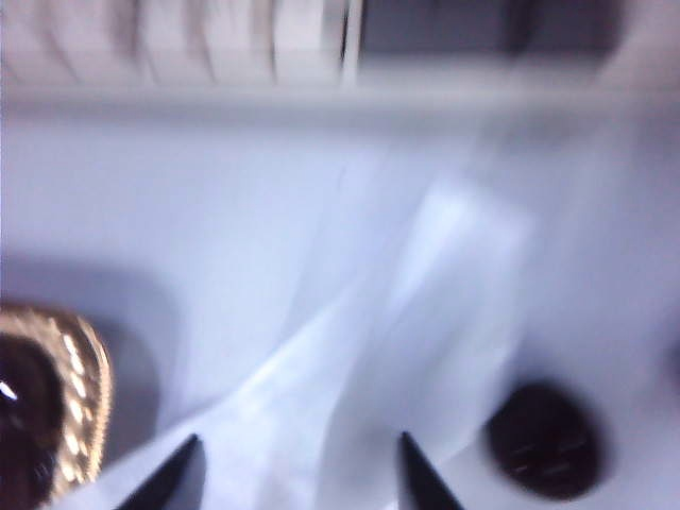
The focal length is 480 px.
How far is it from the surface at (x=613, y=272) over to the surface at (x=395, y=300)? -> Best guess: 0.061 m.
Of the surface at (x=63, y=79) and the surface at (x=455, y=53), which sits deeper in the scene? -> The surface at (x=63, y=79) sits farther back.
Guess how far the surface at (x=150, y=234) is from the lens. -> It's roughly 0.169 m from the lens.
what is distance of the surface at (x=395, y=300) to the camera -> The depth is 0.147 m.
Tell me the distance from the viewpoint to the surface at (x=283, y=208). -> 0.159 m, roughly.
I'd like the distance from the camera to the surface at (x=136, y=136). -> It's about 0.175 m away.
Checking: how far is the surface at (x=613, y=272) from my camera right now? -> I'd estimate 0.135 m.
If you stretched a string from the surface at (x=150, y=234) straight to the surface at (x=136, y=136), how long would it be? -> They're about 0.037 m apart.
